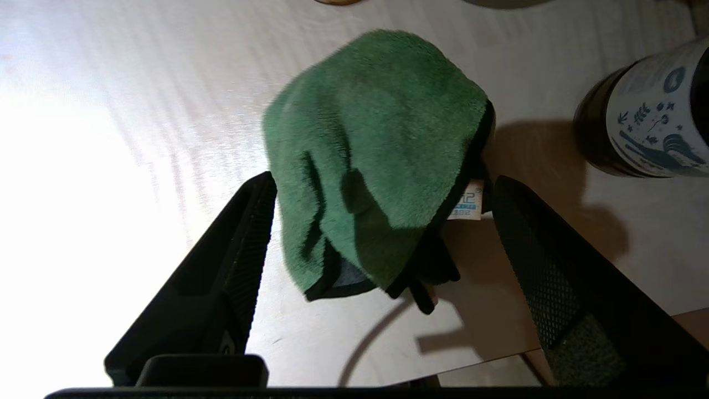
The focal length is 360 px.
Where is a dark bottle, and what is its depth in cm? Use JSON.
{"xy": [648, 110], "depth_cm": 15.8}
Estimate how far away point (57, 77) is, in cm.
27.0
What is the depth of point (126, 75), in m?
0.265
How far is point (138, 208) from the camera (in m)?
0.269
